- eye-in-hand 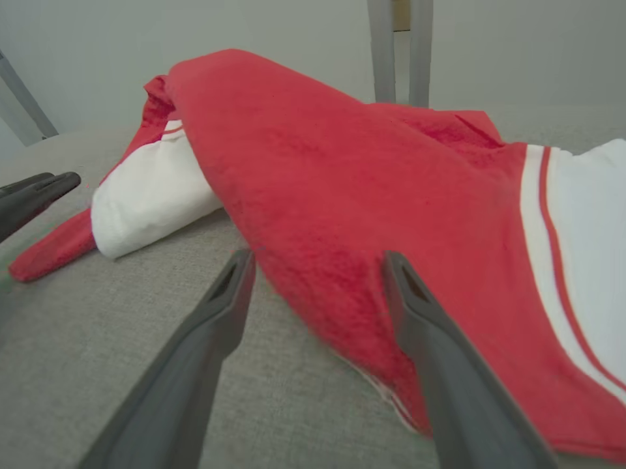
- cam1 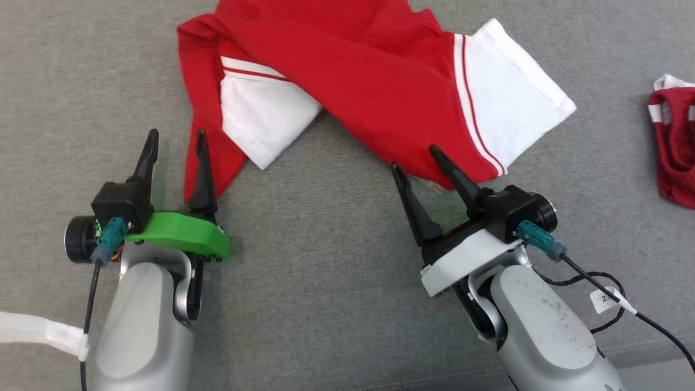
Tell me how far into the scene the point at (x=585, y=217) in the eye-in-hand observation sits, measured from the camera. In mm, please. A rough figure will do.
~148 millimeters

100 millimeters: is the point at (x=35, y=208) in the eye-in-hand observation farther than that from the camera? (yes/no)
yes

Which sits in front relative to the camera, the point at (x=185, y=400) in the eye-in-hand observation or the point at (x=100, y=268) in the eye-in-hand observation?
the point at (x=185, y=400) in the eye-in-hand observation

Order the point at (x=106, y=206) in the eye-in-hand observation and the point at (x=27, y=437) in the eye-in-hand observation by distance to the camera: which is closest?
the point at (x=27, y=437) in the eye-in-hand observation

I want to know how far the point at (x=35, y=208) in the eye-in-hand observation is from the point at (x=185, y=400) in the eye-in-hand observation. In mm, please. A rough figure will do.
~228 millimeters

